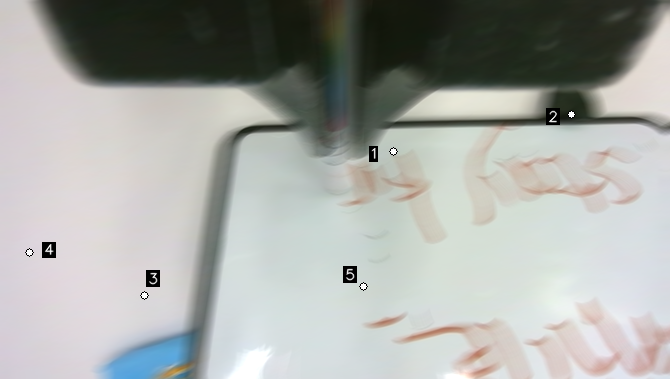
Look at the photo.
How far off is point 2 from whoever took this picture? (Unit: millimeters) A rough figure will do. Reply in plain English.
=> The camera's distance to point 2 comes out to 222 mm.
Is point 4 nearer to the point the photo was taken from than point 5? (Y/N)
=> N
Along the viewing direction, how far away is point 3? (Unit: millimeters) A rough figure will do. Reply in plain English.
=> The z-distance from the camera to point 3 is 322 mm.
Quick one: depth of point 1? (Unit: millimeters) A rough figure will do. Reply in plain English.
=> Looking through the camera, point 1 is about 214 mm away.
